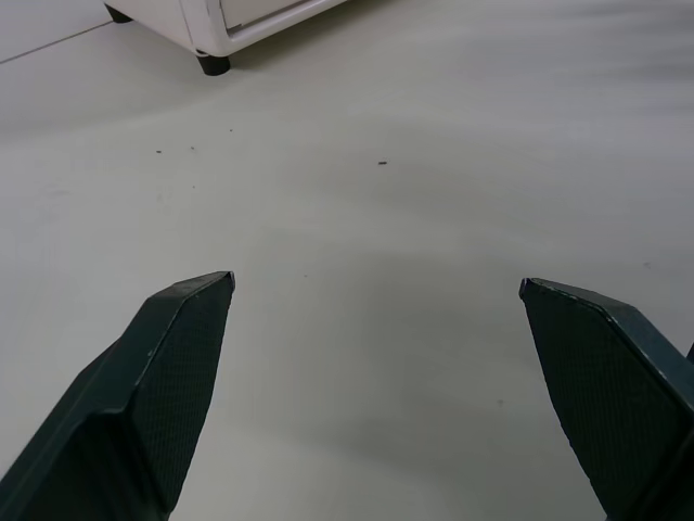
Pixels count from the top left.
Measured from the camera, the point at (543, 290) is 0.093 m away.
The distance between the lens and the point at (552, 366) is 0.083 m.
The point at (203, 333) is at a depth of 0.077 m.
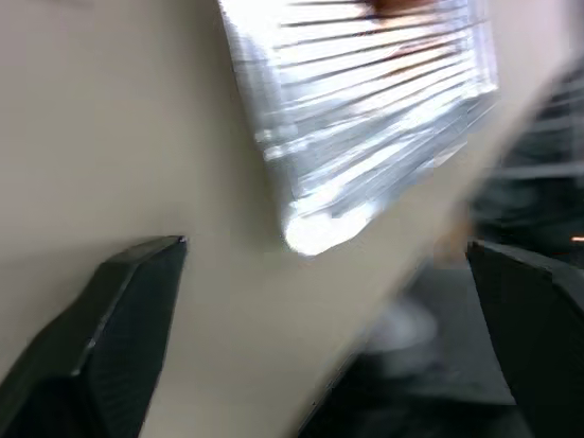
Measured from the camera, the point at (55, 12) is 0.083 m away.
The distance between the lens and the point at (162, 102) is 0.098 m.
The point at (166, 332) is at a depth of 0.083 m.
